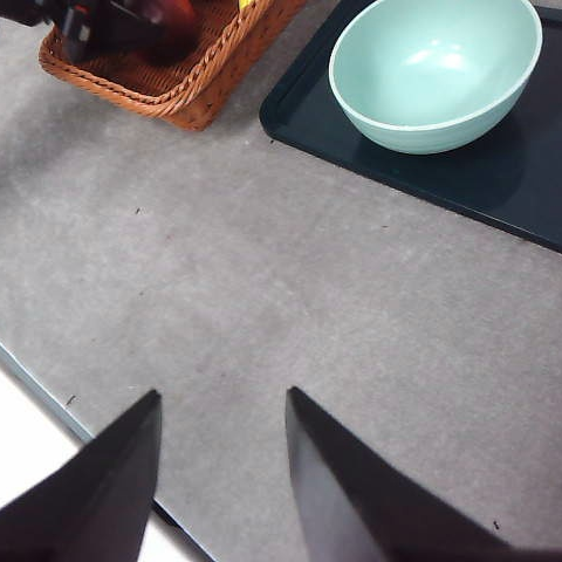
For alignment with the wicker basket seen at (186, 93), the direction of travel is left.
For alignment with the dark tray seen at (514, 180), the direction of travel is right.
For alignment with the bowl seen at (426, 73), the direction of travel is right.
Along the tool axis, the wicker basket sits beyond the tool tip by 29.9 cm.
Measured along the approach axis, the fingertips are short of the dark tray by 22.0 cm.
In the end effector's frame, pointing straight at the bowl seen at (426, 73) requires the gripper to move up.
